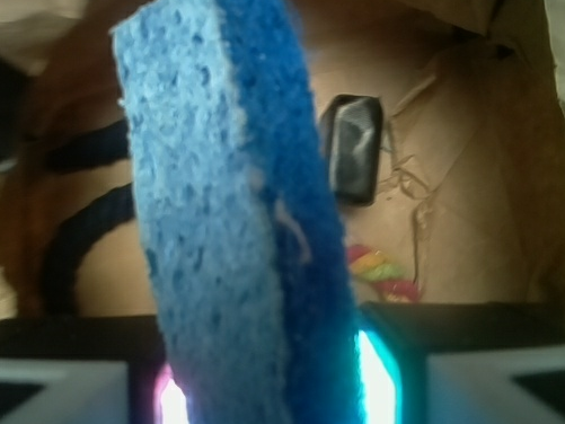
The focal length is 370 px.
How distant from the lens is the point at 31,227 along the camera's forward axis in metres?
0.182

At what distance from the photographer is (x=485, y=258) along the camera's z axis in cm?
19.3

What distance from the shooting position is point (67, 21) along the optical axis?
11.3 cm

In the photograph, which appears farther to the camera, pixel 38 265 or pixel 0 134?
pixel 38 265

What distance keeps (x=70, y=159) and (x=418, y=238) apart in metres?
0.186

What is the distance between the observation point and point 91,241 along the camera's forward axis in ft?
0.636

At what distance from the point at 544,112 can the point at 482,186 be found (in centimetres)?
4.4

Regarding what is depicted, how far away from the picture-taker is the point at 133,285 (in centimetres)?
19.6

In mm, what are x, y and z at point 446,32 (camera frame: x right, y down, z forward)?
(81, -89, 181)

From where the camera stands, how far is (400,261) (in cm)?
19.5

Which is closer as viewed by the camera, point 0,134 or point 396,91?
point 0,134

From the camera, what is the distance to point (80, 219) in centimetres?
18.9

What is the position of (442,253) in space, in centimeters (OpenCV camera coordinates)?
(8.2, 2.1, 19.4)

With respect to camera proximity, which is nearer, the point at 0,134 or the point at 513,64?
the point at 0,134

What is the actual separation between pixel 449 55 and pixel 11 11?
0.185 m

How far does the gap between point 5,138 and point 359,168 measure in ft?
0.439

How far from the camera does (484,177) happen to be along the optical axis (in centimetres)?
19.1

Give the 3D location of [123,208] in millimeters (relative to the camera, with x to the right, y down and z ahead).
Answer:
(-81, -2, 184)

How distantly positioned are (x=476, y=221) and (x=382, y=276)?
0.187 feet

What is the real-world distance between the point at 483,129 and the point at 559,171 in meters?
0.041

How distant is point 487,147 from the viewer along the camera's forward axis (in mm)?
190
